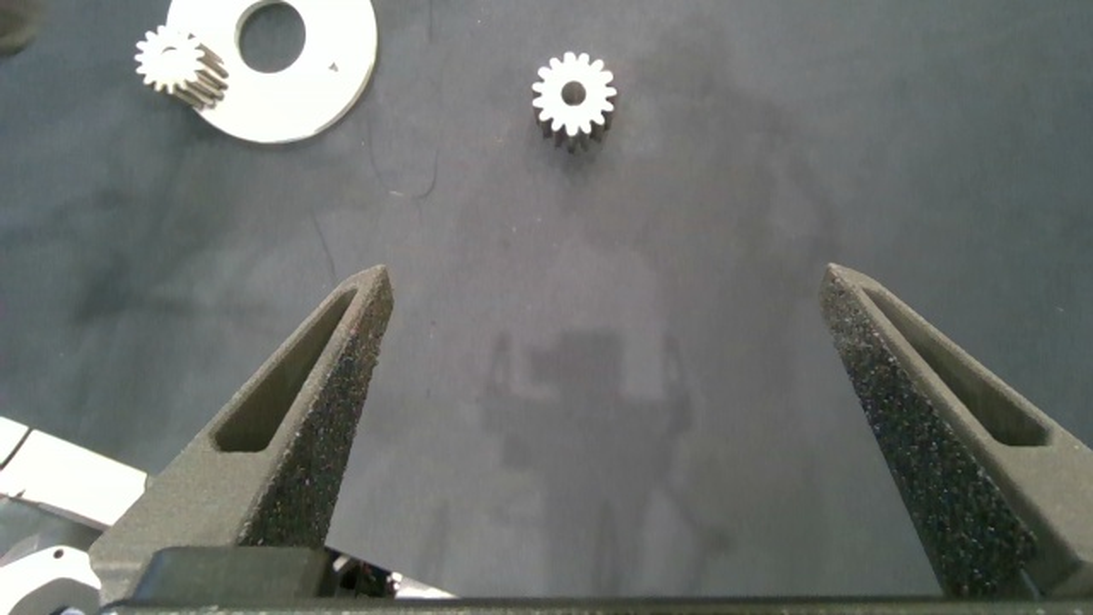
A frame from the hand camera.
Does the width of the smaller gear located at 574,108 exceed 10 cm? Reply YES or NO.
NO
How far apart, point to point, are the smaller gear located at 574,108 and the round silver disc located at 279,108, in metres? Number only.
0.194
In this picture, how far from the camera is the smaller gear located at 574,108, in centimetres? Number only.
32.7
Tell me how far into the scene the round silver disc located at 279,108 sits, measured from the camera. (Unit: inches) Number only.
14.1
